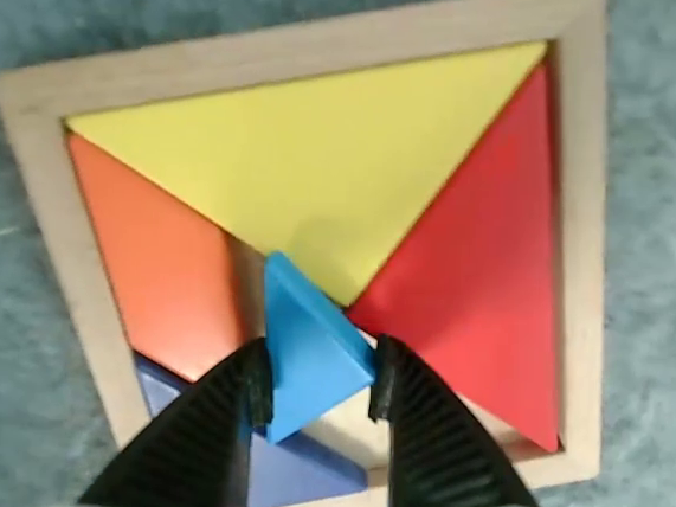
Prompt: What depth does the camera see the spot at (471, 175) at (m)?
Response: 0.113 m.

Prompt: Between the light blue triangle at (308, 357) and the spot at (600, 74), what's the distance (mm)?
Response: 85 mm.

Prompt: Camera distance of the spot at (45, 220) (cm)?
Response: 11.1 cm.

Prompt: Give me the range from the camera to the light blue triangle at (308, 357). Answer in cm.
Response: 11.2 cm.

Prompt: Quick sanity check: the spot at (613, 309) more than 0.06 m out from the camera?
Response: Yes.

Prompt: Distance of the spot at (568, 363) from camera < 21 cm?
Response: Yes.

